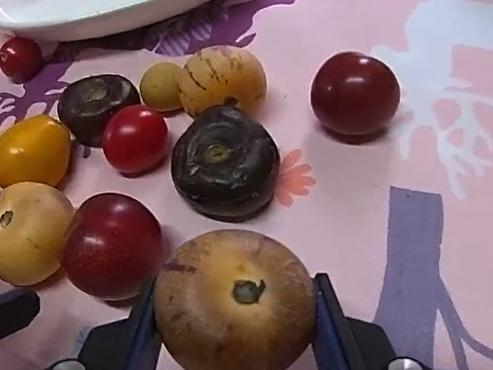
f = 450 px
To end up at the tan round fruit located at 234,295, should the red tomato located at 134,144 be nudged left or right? right
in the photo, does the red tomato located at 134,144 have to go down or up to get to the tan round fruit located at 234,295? down
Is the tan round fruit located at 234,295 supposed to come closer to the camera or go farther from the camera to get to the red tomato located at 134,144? farther
